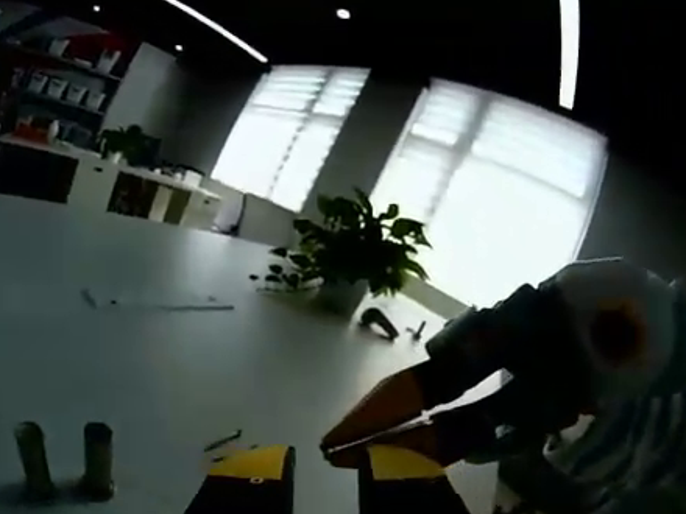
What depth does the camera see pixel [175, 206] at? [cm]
Approximately 307.4 cm.
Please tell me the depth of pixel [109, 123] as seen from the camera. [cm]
Approximately 377.7 cm.
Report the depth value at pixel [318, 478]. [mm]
Approximately 276 mm.
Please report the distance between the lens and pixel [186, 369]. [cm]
Approximately 35.0 cm.
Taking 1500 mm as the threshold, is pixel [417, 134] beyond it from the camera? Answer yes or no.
Yes.
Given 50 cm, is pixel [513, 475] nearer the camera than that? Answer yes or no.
No.
